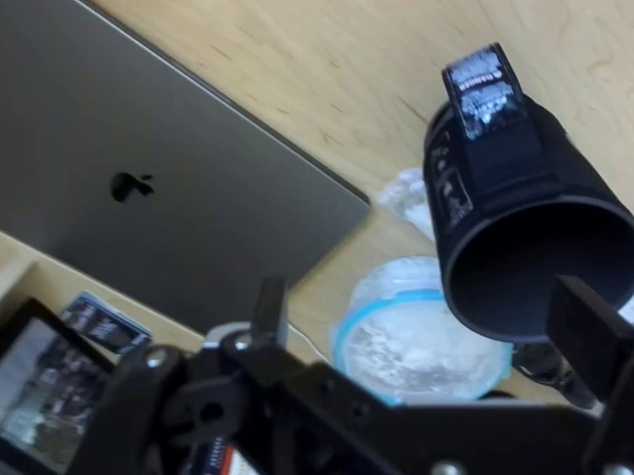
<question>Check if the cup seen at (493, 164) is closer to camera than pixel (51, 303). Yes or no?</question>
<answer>Yes.</answer>
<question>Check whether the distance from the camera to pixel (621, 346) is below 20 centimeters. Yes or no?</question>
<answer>Yes.</answer>
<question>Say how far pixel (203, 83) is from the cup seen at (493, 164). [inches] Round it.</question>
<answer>9 inches.</answer>
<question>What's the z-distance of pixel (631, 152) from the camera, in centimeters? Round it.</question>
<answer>40 centimeters.</answer>
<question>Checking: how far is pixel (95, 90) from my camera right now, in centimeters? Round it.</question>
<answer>39 centimeters.</answer>
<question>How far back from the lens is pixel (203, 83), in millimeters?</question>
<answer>382 millimeters.</answer>
